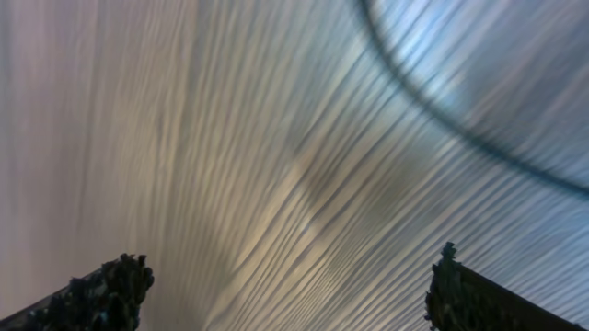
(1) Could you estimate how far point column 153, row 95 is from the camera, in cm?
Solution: Depth: 24.3 cm.
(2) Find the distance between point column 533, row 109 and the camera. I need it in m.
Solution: Maybe 0.129 m.
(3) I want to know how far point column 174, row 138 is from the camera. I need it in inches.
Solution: Roughly 9.6 in.
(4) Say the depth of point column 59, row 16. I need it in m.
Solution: 0.280 m, roughly.
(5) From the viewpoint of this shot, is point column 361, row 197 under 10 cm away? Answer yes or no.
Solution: no
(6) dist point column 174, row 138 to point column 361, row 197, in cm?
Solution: Somewhere around 15.7 cm.
